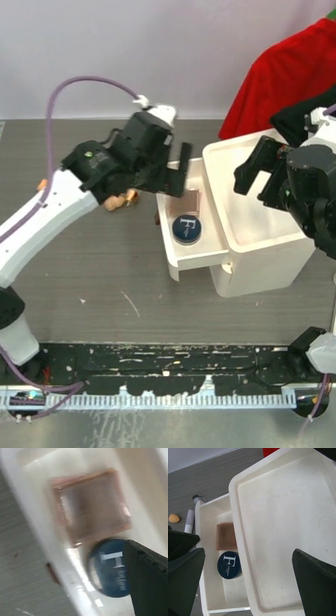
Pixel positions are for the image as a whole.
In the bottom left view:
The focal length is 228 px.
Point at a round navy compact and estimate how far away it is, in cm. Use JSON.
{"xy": [108, 567], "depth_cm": 23.7}
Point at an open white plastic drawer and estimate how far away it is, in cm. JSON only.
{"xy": [29, 504], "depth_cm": 19.0}
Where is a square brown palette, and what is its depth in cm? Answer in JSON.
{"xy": [91, 507], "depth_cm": 23.7}
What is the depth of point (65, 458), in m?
0.254
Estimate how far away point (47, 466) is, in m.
0.254
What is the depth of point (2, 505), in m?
0.405
